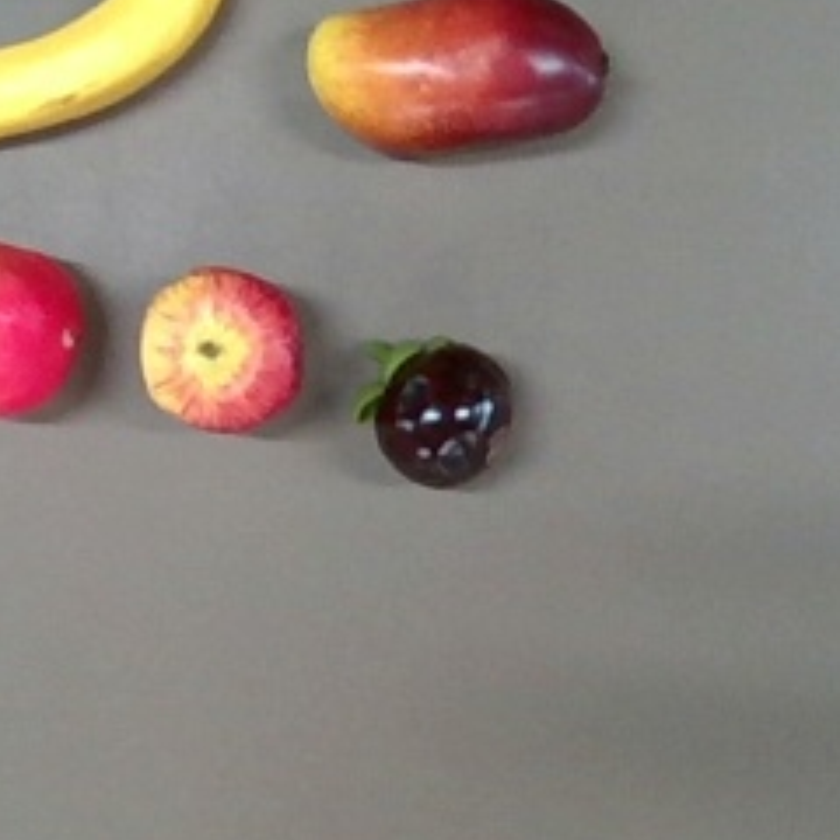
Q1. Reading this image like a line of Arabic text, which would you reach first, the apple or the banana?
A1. the apple

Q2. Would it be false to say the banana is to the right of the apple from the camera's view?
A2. yes

